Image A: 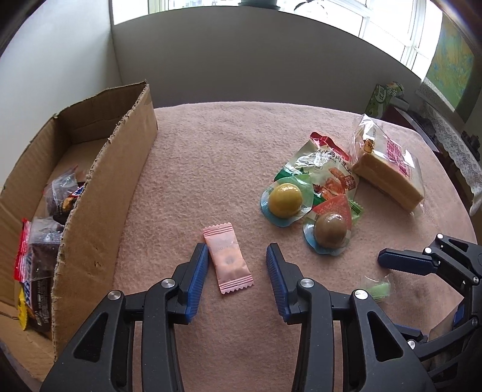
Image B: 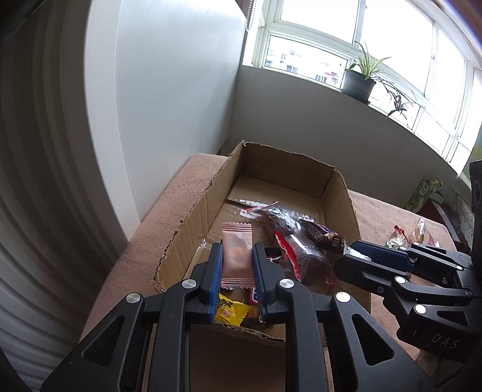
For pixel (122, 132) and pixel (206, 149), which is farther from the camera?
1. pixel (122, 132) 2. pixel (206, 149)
2.
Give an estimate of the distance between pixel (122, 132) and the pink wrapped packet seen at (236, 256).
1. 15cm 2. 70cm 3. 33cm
1.
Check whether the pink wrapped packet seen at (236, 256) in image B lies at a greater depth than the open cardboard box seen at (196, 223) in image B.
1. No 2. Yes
1.
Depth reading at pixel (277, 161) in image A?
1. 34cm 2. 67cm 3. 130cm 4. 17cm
4.
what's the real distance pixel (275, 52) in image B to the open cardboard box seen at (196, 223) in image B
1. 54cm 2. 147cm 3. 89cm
2.
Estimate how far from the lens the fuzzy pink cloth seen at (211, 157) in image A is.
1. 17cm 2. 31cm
1.
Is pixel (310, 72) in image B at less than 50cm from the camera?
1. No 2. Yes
1.
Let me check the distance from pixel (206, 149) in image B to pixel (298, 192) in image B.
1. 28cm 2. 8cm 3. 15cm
1.
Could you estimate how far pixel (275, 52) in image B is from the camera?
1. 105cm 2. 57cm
1.
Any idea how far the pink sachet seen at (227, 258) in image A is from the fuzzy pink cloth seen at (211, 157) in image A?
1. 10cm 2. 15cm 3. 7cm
1.
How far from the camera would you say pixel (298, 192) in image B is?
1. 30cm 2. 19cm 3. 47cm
1.
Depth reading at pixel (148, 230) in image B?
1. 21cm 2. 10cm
1.
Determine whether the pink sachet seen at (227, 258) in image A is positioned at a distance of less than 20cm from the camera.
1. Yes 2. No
1.
